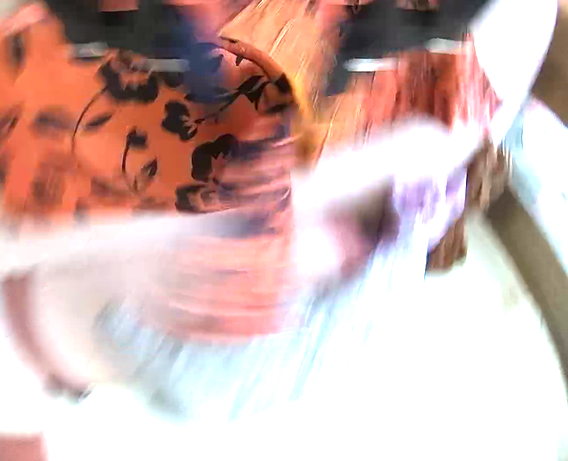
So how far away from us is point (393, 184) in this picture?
roughly 53.0 centimeters
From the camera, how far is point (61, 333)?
roughly 27.1 centimeters
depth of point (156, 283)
roughly 33.9 centimeters
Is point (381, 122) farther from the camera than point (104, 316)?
yes
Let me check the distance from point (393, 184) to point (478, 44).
roughly 32.9 centimeters
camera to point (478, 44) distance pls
roughly 27.7 centimeters
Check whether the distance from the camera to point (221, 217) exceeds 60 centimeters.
no
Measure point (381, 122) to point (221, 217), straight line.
roughly 26.7 centimeters
